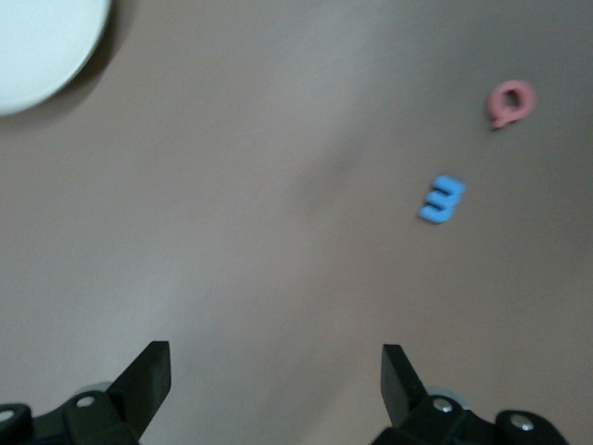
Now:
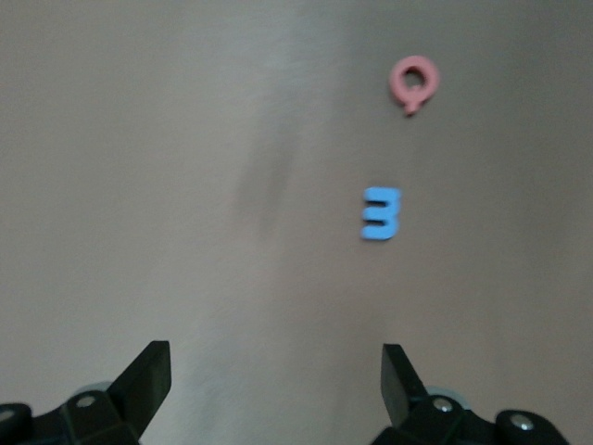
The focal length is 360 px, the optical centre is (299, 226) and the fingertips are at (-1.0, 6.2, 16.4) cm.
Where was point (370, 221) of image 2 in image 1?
[430, 204]
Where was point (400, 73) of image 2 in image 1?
[499, 94]
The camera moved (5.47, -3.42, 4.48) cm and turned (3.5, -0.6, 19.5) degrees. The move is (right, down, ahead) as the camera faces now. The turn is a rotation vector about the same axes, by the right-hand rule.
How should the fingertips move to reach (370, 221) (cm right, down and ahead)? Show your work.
Same point in image 1: (430, 204)
Lens distortion: small
With the camera's turn undone = (430, 204) rotated by (-3.5, 0.6, -19.5) degrees = (422, 183)
Disparity in x = 422 - 370 = 52 px
Pixels from centre = 422 - 299 = 123 px
Depth = (focal length * move right - pixels from centre * move ahead) / disparity = (360 * 5.47 - 123 * 4.48) / 52 = (1969.2 - 551.04) / 52 = 1418.16 / 52 = 27.3 cm
Right of the camera = (x - centre x) * depth / focal length = (370 - 299) * 27.3 / 360 = 5.4 cm
Down from the camera = (y - centre y) * depth / focal length = (221 - 226) * 27.3 / 360 = -0.4 cm
From the fingertips = (right, down, depth) - fingertips = (5.4, -0.4, 27.3) - (-1.0, 6.2, 16.4) = (6.4, -6.6, 10.9) cm
Would closing now pinch that exact spot? no
